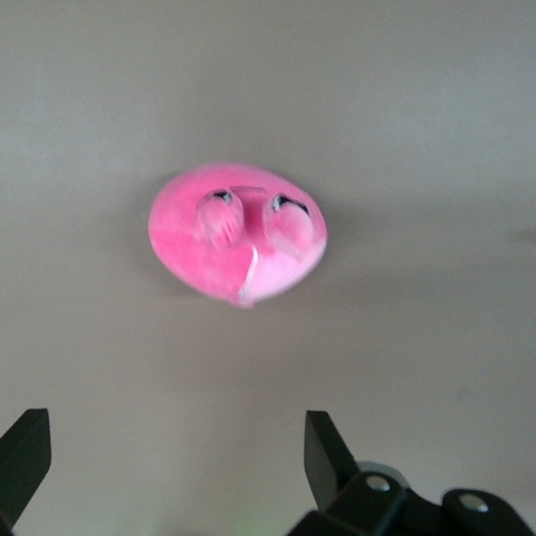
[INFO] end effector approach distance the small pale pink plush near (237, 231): 233 mm.
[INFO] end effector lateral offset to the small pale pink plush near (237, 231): Right: 39 mm.
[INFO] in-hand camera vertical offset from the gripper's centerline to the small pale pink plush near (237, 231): Up: 79 mm.
